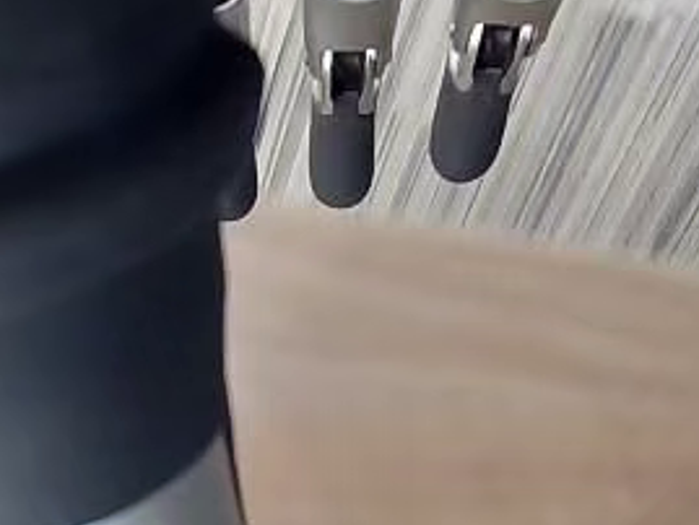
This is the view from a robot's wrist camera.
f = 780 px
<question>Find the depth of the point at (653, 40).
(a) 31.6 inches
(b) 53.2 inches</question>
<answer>(a)</answer>
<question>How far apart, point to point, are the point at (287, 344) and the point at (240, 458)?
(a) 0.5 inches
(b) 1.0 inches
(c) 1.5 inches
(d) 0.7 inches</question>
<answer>(c)</answer>
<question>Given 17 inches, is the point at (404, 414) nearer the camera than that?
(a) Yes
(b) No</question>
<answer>(a)</answer>
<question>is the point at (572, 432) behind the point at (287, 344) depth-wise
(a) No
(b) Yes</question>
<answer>(b)</answer>
